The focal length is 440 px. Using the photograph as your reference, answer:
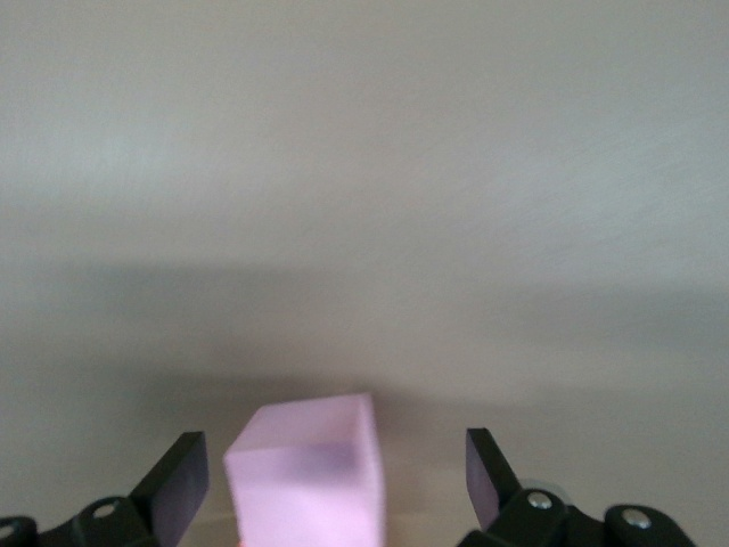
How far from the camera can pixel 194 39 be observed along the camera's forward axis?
22.5cm

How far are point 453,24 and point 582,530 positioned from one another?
0.216 m

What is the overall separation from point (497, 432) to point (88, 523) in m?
0.178

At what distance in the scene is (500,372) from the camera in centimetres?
21.8

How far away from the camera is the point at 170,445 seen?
236 mm

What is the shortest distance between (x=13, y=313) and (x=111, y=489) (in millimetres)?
109

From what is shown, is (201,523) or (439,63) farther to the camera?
(201,523)

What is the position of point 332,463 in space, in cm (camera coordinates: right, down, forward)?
(-1.4, 7.2, 16.8)

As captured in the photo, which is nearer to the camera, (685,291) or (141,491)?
(141,491)

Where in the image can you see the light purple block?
[304, 474]

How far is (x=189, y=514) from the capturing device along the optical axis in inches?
5.25

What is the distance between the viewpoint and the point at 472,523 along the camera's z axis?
22.7 cm

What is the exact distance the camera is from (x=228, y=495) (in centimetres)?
23.8

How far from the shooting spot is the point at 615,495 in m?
0.219

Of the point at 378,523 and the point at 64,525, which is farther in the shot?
the point at 378,523

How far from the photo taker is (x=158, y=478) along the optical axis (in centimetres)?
11.8

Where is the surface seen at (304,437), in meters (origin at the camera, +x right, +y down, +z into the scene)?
(-0.025, 0.064, 0.175)

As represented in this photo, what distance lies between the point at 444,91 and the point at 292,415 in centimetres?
17.1
